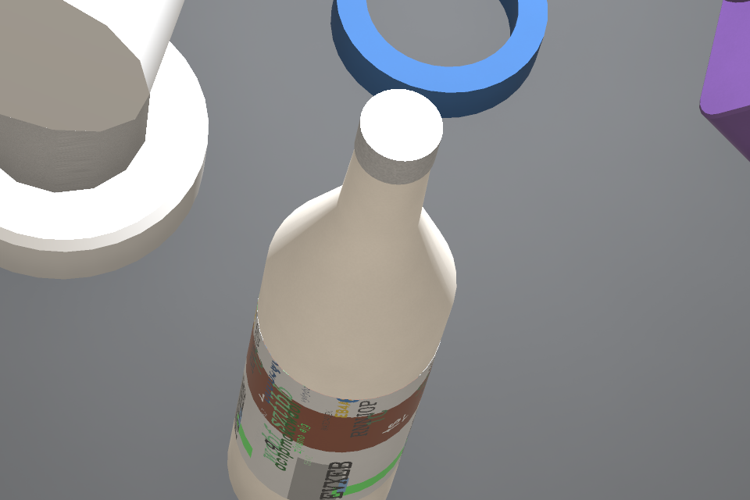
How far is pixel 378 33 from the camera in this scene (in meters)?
1.31

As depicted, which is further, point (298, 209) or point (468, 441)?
point (468, 441)

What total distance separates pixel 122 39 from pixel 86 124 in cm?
7.3

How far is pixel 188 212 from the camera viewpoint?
127.6 cm

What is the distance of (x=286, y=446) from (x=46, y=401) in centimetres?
14.6

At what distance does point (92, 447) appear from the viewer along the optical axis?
1.22m

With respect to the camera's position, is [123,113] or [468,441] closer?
[123,113]

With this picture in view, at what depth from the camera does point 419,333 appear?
3.447ft

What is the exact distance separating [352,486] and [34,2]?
25.2cm

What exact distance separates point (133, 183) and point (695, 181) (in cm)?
28.1

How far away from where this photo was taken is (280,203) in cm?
129.0

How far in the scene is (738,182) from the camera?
1.33m

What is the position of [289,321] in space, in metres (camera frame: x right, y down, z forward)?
(-0.033, 0.028, 1.050)

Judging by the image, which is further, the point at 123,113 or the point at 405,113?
the point at 123,113

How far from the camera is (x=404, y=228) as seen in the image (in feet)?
3.30

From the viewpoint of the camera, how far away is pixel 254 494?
1193 millimetres

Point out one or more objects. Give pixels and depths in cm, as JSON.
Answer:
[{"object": "bottle", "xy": [347, 321], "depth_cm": 103.7}]

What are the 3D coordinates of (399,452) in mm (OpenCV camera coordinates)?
(11, 88, 1169)
